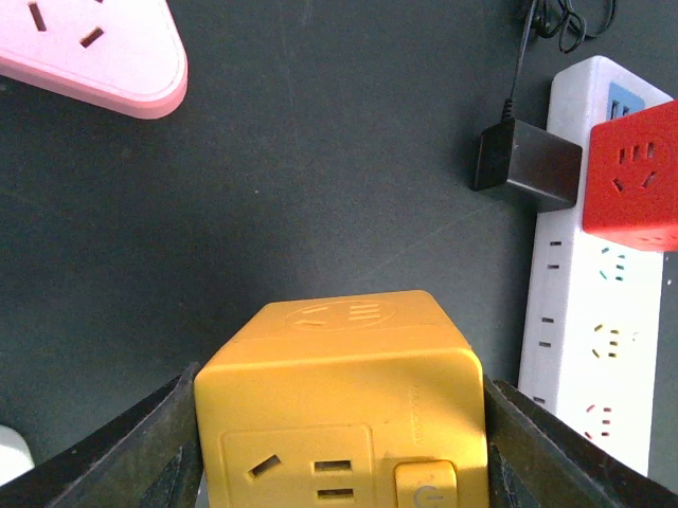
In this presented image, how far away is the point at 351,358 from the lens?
3.24 inches

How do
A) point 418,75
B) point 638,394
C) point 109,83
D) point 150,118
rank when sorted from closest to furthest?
point 109,83 < point 150,118 < point 418,75 < point 638,394

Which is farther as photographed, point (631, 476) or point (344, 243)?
point (344, 243)

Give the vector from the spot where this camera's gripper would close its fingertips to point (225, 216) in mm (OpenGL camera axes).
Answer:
(-47, 50, -72)

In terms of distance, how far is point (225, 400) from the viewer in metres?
0.083

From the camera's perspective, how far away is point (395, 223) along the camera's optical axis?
0.660ft

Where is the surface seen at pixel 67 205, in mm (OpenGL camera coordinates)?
(-96, 18, -145)

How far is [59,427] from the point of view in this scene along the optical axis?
5.58 inches

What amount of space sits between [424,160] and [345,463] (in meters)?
0.161

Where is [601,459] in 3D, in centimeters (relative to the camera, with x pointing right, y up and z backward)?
(3.9, -3.1, -6.2)

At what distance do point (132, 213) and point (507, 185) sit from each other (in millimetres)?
167

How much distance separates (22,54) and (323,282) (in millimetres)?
127

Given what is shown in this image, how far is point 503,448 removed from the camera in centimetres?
8.0

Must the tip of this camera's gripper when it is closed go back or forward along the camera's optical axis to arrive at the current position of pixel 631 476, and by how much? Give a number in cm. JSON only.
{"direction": "back", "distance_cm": 3.8}

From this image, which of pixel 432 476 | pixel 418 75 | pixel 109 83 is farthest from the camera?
pixel 418 75

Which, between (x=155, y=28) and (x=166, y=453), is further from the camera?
(x=155, y=28)

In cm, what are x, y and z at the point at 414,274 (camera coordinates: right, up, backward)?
(3.7, -0.8, -20.5)

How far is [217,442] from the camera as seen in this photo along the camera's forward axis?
0.271 feet

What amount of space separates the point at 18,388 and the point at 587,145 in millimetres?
274

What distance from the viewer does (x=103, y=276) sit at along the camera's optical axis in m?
0.149

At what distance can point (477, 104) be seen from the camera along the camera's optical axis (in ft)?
0.741

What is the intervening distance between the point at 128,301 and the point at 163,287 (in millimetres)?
13

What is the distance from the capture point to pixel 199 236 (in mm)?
163

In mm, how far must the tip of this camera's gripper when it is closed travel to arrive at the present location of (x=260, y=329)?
28

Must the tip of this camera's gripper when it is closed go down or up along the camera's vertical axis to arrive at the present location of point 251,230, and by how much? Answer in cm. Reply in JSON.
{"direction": "up", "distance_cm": 4.4}

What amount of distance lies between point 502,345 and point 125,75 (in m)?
0.212

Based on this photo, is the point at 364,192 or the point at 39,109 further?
the point at 364,192
